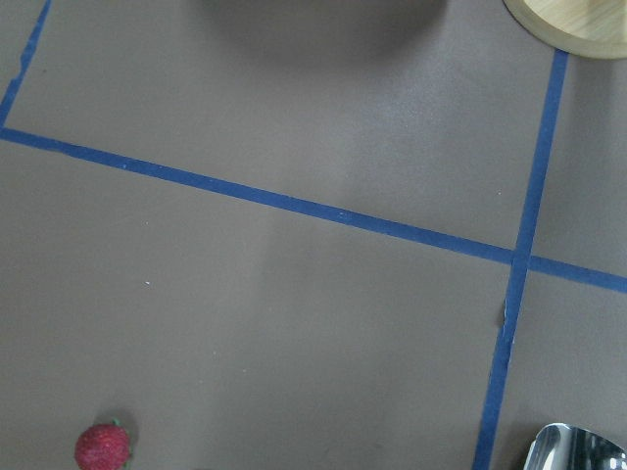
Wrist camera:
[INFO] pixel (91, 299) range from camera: 32 centimeters
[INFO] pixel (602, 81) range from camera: 32 centimeters
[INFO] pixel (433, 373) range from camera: 29 centimeters
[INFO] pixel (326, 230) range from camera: 32 centimeters
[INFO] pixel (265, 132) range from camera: 33 centimeters
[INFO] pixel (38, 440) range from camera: 30 centimeters
